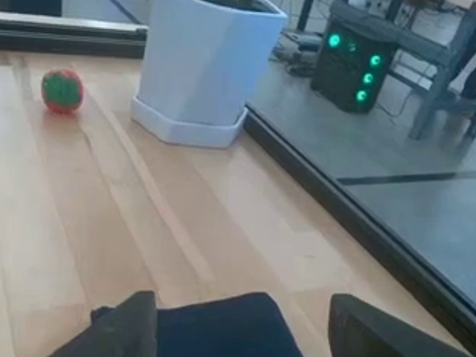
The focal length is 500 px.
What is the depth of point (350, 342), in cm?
9.3
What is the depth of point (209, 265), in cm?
36.7
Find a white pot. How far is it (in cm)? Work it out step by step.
Pixel: (210, 40)
Edge pixels: (193, 145), (216, 5)
Size in the image = sqrt((216 - 193)^2 + (145 - 5)^2) = 142 px
True size ≈ 13.7 cm
Distance from the camera = focal length * true size / size in the image = 500 * 13.7 / 142 = 48.2 cm
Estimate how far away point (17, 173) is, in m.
0.42
